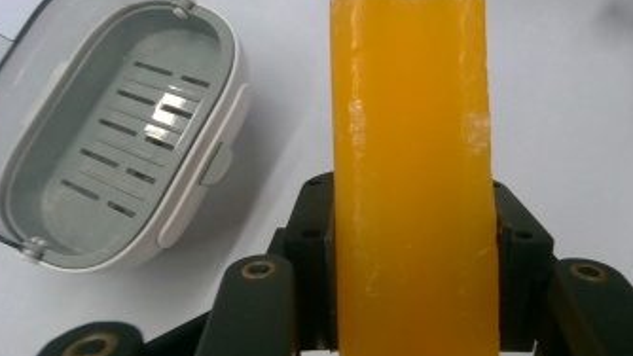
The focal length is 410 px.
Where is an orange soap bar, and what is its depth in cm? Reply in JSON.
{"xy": [415, 260], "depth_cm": 8.1}
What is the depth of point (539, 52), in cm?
23.5
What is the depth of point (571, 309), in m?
0.069
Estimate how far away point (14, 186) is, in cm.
17.9
